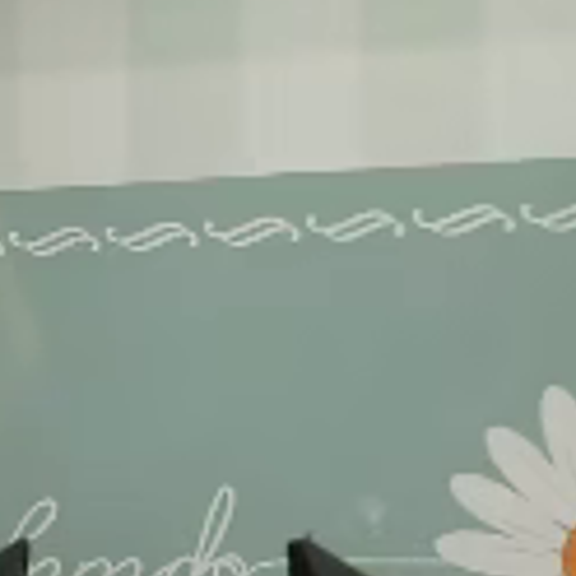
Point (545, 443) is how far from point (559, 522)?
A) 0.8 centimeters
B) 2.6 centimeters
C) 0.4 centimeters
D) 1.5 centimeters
B)

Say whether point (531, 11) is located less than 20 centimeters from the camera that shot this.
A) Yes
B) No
B)

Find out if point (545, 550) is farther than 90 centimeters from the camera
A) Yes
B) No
B)

